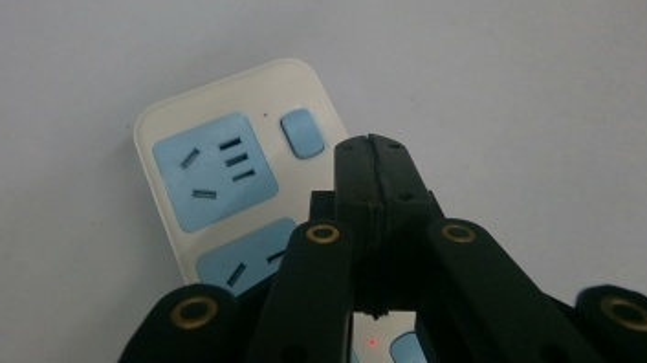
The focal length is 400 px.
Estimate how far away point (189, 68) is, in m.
0.18
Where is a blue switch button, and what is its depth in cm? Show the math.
Location: (299, 123)
Endpoints: (291, 112), (313, 154)
Size in the image = √((313 − 291)² + (154 − 112)²) = 47 px
True size ≈ 1.8 cm
Depth = focal length × true size / size in the image = 400 × 1.8 / 47 = 15.3 cm
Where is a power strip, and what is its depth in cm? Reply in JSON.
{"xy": [237, 140], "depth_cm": 14.3}
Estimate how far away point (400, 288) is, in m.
0.07
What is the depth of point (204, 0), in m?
0.19
